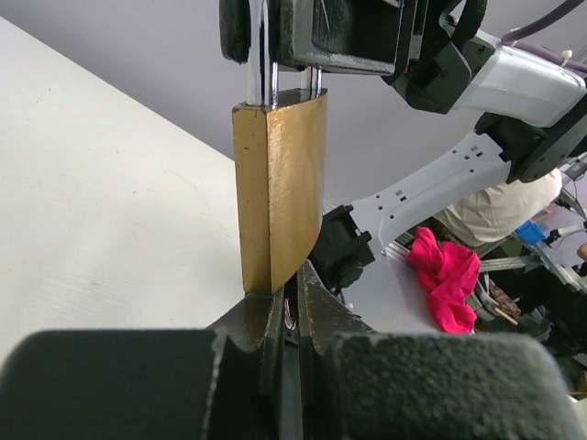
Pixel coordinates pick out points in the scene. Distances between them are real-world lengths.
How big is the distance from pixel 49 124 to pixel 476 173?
1.752 feet

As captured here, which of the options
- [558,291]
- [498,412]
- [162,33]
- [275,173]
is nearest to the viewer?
[498,412]

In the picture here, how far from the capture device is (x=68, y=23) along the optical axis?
0.59m

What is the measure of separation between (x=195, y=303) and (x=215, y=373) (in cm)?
40.3

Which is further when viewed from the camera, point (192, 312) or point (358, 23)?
point (192, 312)

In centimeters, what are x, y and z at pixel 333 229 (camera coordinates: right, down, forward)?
(4.8, 0.5, 46.3)

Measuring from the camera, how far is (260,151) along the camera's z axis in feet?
0.30

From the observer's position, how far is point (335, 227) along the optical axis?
46.4 centimetres

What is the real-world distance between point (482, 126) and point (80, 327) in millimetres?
487

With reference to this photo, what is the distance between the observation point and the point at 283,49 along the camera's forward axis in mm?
80

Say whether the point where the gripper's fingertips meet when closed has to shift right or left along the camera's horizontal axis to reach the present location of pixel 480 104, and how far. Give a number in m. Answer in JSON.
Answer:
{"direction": "right", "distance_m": 0.164}

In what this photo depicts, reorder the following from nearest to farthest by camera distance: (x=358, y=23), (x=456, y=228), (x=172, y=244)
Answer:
1. (x=358, y=23)
2. (x=172, y=244)
3. (x=456, y=228)

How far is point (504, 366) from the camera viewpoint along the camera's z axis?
3.2cm

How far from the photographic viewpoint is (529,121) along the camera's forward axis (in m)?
0.37

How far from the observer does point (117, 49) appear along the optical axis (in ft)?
2.02

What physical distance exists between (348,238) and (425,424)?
1.407 ft

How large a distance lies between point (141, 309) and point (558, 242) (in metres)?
3.48

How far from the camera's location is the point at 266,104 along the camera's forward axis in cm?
9.0

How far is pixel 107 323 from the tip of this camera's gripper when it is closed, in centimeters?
27.0

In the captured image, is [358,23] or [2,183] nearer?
[358,23]

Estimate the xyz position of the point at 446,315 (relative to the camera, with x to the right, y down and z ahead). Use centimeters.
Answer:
(32.5, 19.4, 77.3)

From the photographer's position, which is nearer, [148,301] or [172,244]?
[148,301]

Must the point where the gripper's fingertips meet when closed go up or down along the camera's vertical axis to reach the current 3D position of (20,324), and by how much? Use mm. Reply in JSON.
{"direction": "down", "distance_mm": 64}

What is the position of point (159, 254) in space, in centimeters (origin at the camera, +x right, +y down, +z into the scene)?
(-16.4, 3.4, 43.2)

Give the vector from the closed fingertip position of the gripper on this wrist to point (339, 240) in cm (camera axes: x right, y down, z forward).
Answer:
(5.7, 0.2, 30.6)

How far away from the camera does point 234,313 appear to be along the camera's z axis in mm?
90

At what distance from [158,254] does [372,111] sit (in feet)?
1.59
